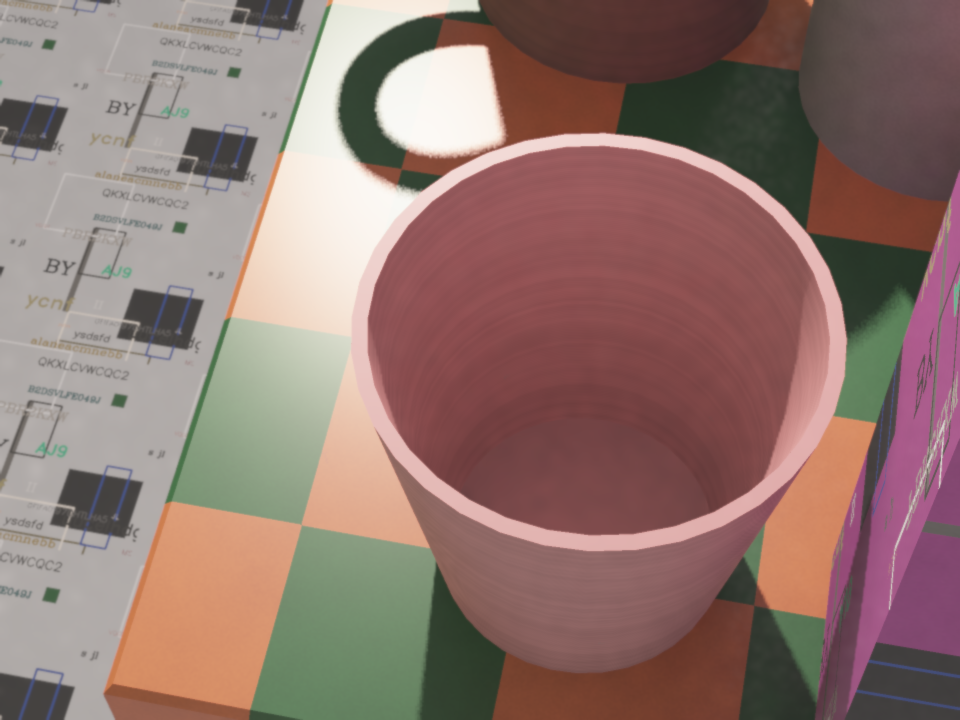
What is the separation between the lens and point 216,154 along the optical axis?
1.579 m

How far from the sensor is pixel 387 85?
498 millimetres

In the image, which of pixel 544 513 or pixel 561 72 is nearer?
pixel 544 513

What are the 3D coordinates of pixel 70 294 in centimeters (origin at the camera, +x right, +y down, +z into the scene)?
(-32.3, -5.2, 150.8)

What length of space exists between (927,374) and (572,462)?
0.140 metres

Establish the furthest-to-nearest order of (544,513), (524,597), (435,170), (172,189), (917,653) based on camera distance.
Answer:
1. (172,189)
2. (435,170)
3. (544,513)
4. (524,597)
5. (917,653)

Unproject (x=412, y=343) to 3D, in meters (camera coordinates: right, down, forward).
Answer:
(-0.014, -0.003, 0.384)

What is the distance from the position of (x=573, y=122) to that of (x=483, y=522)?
183 millimetres

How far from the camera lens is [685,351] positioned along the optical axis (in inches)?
16.17

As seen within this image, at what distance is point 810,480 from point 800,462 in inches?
3.90

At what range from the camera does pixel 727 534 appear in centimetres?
34.1

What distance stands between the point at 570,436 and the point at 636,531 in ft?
0.092

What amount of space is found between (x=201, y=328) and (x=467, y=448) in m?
1.085

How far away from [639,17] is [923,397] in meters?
0.196

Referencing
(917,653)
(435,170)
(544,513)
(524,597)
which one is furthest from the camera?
(435,170)

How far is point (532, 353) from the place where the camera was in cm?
42.0

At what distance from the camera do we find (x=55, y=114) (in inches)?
63.13

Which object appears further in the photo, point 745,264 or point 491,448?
point 491,448

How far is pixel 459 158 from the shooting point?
0.485 m

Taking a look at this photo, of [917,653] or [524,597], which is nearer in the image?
[917,653]

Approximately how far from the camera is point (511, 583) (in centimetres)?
36.0

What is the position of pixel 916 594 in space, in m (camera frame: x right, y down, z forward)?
(0.068, 0.037, 0.300)

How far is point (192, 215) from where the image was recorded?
154.7 cm
